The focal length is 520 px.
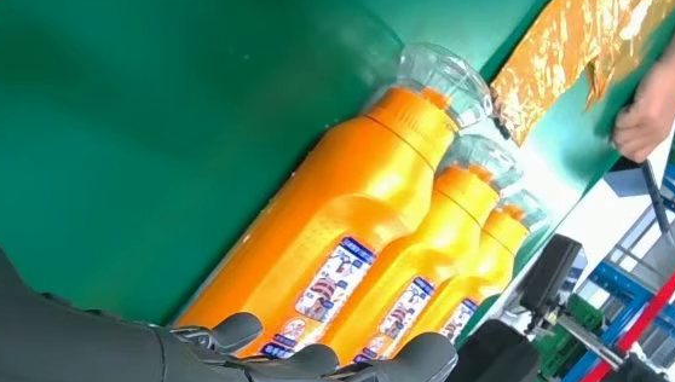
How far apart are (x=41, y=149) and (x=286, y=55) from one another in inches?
4.88

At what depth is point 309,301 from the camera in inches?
11.34

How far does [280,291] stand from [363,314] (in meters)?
0.114

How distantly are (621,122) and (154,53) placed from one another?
0.596 metres

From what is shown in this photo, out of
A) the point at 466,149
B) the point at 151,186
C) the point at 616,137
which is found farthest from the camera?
the point at 616,137

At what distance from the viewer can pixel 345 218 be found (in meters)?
0.284

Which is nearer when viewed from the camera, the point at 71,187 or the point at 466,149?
the point at 71,187

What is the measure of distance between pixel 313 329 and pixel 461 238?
0.149 m

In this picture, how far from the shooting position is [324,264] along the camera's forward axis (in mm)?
286

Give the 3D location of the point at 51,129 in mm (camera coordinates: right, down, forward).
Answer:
(-116, -25, 209)

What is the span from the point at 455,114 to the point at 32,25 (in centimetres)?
21.6

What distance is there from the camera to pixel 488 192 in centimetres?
40.4

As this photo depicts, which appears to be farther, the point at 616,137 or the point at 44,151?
the point at 616,137

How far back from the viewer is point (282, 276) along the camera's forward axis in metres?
0.279

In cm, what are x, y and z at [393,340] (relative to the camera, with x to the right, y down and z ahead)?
(4.4, 11.7, 39.8)

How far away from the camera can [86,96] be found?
8.34 inches

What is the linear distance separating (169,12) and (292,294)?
151mm

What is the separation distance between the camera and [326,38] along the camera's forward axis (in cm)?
28.4

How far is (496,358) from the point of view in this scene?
30.96 inches

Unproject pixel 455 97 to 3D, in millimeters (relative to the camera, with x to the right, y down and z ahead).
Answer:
(67, -53, 305)

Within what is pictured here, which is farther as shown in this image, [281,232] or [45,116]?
[281,232]

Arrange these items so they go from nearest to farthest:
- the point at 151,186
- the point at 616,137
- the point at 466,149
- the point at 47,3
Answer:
the point at 47,3
the point at 151,186
the point at 466,149
the point at 616,137

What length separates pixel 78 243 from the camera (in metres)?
0.245
